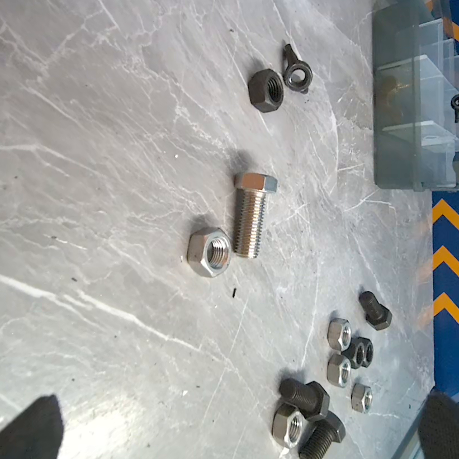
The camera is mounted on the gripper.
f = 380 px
In image terms, the vertical direction the black nut at [265, 84] must move to reach the large silver nut at [209, 242] is down.
To get the black nut at [265, 84] to the position of the silver bolt at [254, 184], move it in camera terms 1 centimetre to the left, 6 centimetres down and 2 centimetres back.
